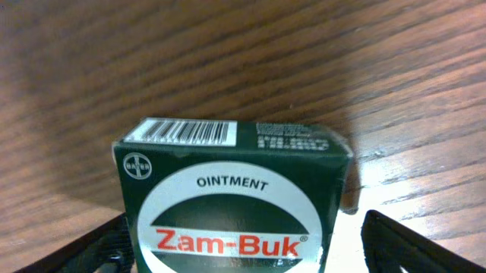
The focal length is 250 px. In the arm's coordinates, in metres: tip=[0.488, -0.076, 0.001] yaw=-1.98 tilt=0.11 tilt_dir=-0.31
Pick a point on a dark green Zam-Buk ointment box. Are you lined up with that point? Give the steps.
Dark green Zam-Buk ointment box: pixel (233, 183)
Going straight down, the gripper lands at: (242, 224)
Offset right in the picture ≈ -0.002 m
Offset up in the picture ≈ 0.032 m
Picture right, in the arm's axes = (cos(yaw), sin(yaw)) = (cos(-1.98), sin(-1.98)) = (-0.398, -0.917)
Picture up, in the arm's axes = (-sin(yaw), cos(yaw)) = (0.917, -0.398)
Move = offset right × picture right + offset up × picture up = -0.002 × (-0.398, -0.917) + 0.032 × (0.917, -0.398) = (0.030, -0.011) m
New position = tip + move = (0.488, -0.076) + (0.030, -0.011) = (0.518, -0.087) m
Length of the move = √(0.030² + (-0.011)²) = 0.032 m
Lined up (within 0.02 m)? 0.032 ≥ 0.02, so no
